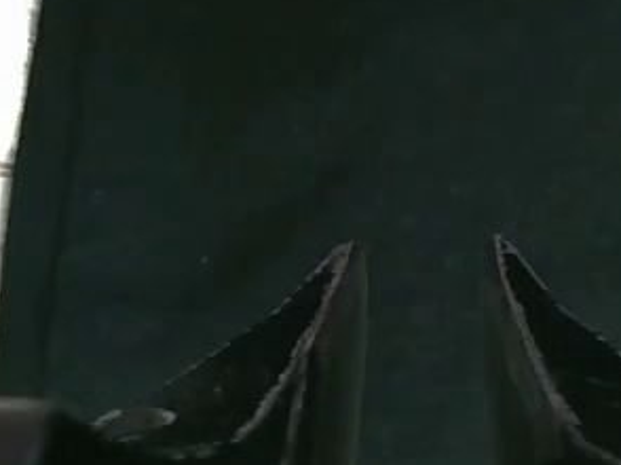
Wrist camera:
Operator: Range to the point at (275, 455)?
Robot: About 68 mm.
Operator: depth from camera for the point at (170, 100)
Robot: About 190 mm.
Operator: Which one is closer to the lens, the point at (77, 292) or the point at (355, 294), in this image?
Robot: The point at (355, 294).
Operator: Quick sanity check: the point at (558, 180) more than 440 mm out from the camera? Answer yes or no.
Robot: No.
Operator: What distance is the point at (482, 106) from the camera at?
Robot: About 203 mm.
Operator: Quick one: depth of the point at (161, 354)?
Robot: About 229 mm.
